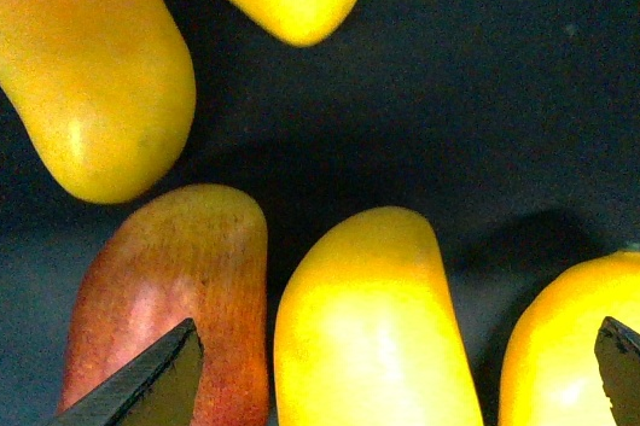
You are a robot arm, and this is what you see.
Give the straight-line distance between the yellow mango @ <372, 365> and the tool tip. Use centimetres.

3.6

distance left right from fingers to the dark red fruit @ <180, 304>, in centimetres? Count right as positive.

-5.6

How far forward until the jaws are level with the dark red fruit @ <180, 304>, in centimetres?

3.1

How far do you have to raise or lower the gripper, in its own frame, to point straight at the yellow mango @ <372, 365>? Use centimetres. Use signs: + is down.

3.0

